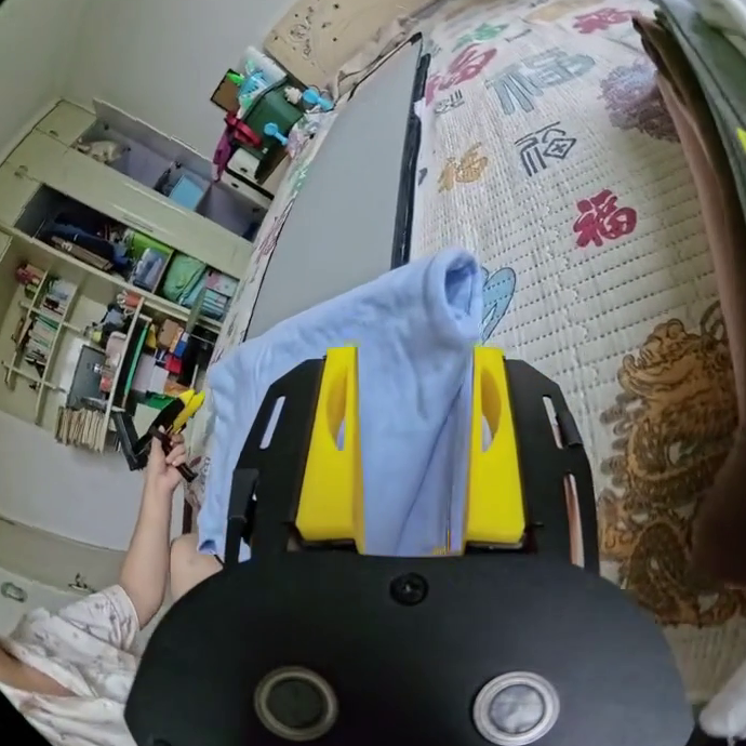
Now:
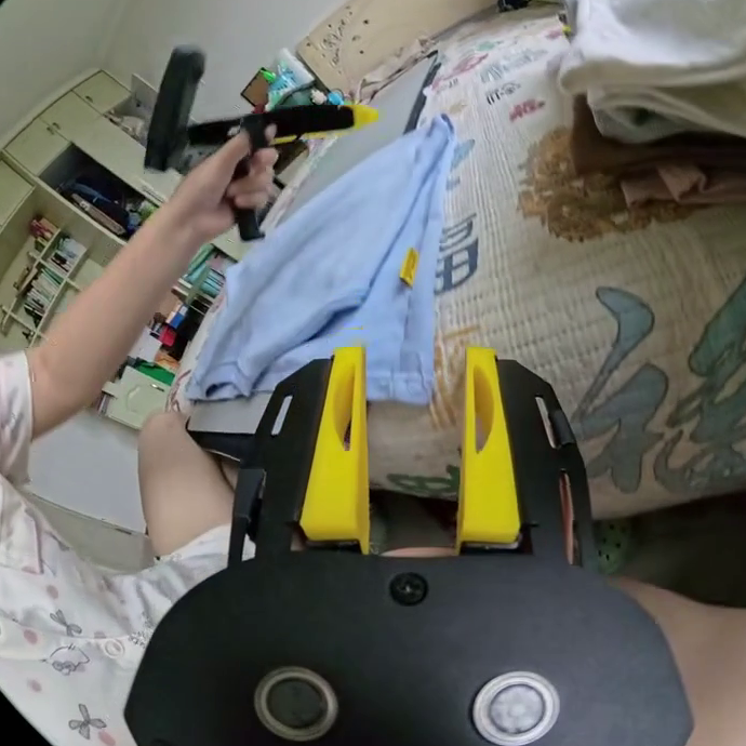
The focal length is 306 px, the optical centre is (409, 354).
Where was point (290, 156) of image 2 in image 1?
[271, 163]
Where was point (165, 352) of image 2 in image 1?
[174, 381]
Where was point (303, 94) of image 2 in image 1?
[276, 94]
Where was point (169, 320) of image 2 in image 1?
[172, 349]
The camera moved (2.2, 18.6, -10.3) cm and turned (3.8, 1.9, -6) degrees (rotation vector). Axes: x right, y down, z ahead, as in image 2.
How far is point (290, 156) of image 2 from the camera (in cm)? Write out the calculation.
Match in image 1: (271, 163)
Lens distortion: too large to triangulate
Depth ≈ 202.8 cm
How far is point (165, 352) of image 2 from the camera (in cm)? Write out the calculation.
Match in image 1: (174, 381)
Lens distortion: too large to triangulate
Depth ≈ 236.0 cm
